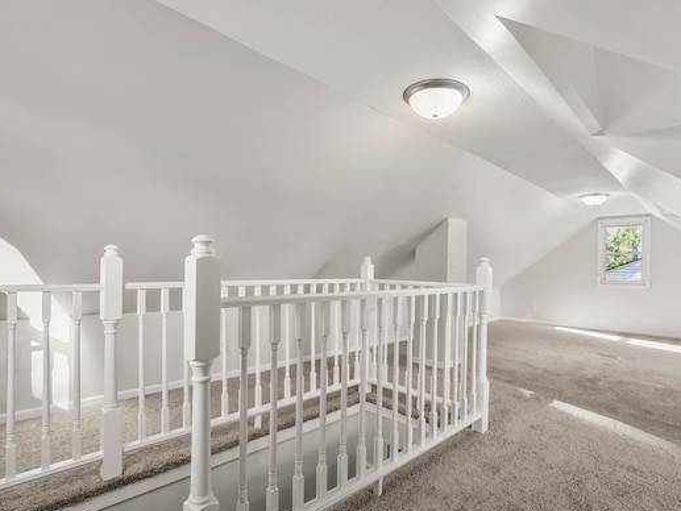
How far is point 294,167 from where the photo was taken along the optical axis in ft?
8.64

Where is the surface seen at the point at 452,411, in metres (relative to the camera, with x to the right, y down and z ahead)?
(0.69, 0.96, 2.31)

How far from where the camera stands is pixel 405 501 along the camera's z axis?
174 centimetres

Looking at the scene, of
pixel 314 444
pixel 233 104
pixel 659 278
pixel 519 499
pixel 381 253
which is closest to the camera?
pixel 519 499

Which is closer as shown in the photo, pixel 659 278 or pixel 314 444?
pixel 314 444

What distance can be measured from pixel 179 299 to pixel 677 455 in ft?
12.0

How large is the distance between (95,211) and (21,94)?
748 mm

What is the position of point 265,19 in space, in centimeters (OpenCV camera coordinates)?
(-30, -96, 156)

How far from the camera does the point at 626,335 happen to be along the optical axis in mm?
5619

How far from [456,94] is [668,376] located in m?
3.66

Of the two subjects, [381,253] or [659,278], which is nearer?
[381,253]

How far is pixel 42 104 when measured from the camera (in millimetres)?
1756

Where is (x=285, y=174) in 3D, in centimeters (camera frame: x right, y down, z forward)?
(-37, -56, 265)

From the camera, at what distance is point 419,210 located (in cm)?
382

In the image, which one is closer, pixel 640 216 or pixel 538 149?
pixel 538 149

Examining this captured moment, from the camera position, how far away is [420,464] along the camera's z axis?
6.74 ft

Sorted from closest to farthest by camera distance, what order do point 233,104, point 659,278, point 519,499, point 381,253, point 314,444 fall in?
point 519,499 < point 233,104 < point 314,444 < point 381,253 < point 659,278

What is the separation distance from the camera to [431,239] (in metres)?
4.29

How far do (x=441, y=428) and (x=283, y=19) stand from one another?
7.29 feet

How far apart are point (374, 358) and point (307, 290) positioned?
0.94 meters

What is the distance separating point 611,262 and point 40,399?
24.7ft

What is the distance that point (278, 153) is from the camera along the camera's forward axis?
2474mm

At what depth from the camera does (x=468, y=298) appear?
2.27 metres
